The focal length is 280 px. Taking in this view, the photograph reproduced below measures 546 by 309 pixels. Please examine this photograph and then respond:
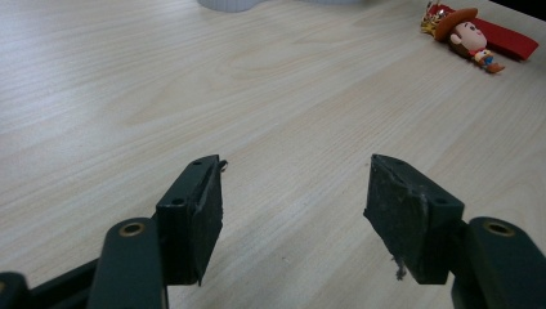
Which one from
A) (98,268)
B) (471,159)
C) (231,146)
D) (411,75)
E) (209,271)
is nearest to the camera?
(98,268)

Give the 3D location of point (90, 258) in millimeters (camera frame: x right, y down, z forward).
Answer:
(-73, 41, 111)

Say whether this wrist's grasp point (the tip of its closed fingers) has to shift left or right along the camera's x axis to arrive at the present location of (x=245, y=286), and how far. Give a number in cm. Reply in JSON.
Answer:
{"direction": "left", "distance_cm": 2.1}

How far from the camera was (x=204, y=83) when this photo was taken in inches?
7.63

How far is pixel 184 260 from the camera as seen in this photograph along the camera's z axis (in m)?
0.067

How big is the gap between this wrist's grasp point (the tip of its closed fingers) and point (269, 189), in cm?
3.4

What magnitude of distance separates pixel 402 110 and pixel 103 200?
19.7cm

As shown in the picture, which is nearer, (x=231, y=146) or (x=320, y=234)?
(x=320, y=234)

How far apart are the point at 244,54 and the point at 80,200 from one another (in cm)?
15.5

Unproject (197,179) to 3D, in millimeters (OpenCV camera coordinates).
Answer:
(-21, 7, 77)

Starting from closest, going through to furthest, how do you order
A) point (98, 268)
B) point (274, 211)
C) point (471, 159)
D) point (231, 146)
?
point (98, 268) → point (274, 211) → point (231, 146) → point (471, 159)

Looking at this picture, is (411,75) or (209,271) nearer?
(209,271)

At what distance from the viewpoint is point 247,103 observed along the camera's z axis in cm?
18.6

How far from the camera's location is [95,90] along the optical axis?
6.83 inches

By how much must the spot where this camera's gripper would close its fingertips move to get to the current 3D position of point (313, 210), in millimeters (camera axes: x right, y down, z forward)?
(11, 20, 26)

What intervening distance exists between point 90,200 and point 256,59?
0.153 metres

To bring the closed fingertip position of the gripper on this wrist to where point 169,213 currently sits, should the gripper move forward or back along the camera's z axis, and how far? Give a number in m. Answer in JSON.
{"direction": "back", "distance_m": 0.049}

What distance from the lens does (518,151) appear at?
0.193 metres

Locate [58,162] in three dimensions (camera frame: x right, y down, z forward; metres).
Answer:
(-0.106, 0.004, 0.137)

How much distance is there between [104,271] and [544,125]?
11.76 inches

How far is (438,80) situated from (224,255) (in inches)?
9.06

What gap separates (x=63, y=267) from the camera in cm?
10.7

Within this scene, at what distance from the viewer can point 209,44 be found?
22.8 centimetres

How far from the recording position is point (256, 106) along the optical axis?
0.608 ft

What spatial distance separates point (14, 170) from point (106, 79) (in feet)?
0.255

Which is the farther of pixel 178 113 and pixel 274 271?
pixel 178 113

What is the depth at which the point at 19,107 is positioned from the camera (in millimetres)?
156
